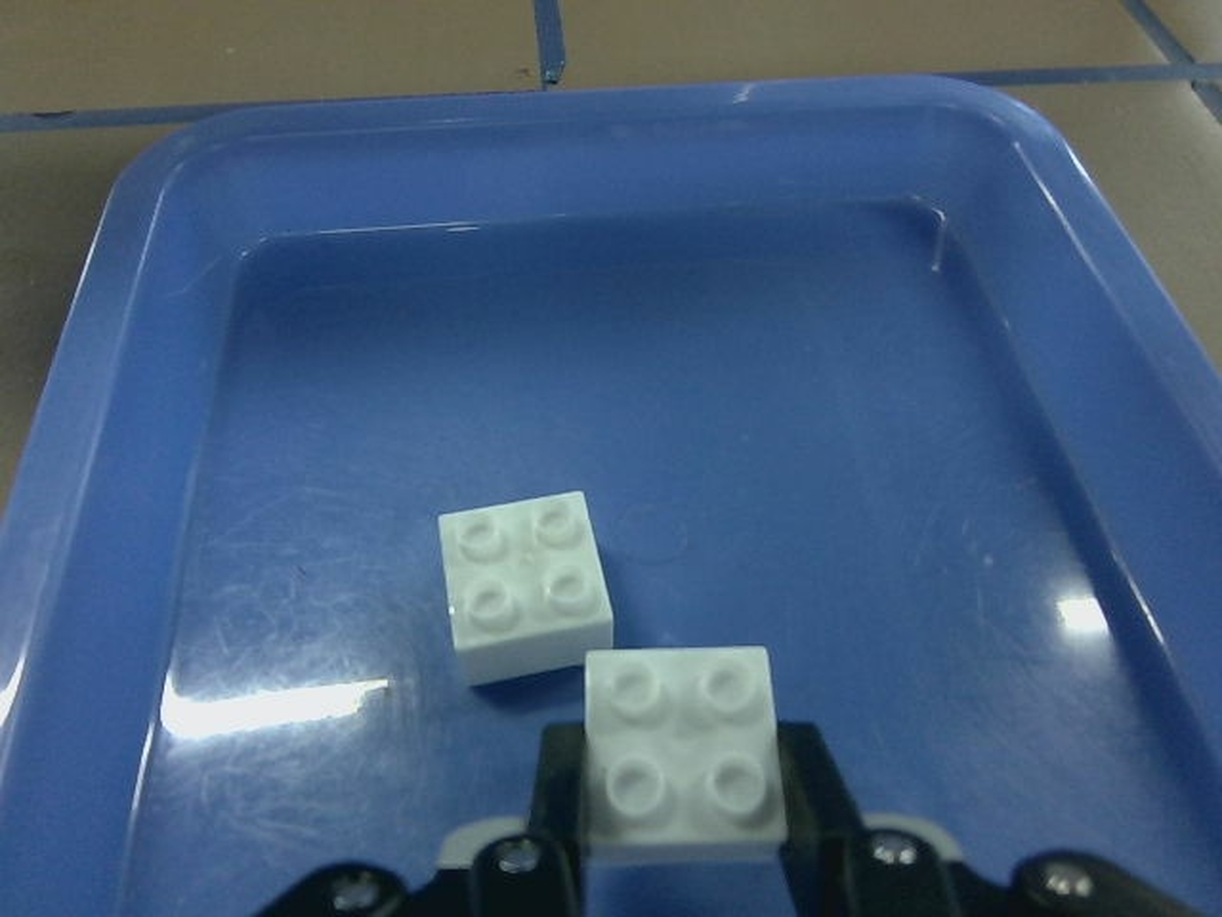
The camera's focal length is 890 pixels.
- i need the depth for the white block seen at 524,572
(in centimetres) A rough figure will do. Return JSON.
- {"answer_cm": 18}
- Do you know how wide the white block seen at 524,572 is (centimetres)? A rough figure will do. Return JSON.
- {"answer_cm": 3}
